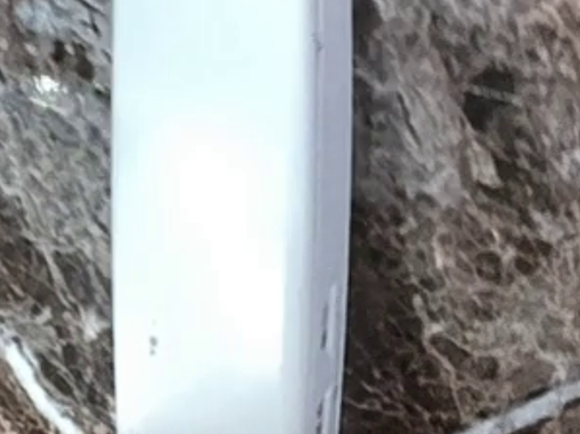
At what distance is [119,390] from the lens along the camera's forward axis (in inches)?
3.58

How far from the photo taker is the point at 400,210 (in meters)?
0.10

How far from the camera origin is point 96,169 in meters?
0.12

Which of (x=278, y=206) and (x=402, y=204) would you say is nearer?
(x=278, y=206)

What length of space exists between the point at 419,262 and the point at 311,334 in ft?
0.09

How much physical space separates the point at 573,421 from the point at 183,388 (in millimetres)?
61

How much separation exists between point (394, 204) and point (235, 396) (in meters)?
0.04

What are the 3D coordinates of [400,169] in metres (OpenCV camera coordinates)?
(0.017, -0.007, 0.102)

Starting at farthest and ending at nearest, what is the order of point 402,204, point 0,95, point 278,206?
point 0,95
point 402,204
point 278,206

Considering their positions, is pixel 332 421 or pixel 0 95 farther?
pixel 0 95

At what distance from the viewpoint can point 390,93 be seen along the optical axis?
0.10 metres

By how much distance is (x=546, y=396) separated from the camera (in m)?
0.10

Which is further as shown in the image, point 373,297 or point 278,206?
point 373,297

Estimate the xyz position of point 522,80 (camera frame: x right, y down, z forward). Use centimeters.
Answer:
(3.5, -2.0, 9.5)

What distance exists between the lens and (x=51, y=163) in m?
0.12

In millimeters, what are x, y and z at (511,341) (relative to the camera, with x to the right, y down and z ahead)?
(35, 20, 100)

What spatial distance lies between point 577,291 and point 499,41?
40mm

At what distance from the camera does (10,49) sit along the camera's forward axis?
4.75 inches

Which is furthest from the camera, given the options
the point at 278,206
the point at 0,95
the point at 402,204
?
the point at 0,95

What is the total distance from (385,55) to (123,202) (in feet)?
0.15

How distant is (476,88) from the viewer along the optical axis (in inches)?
3.83

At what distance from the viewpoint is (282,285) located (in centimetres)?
8.2
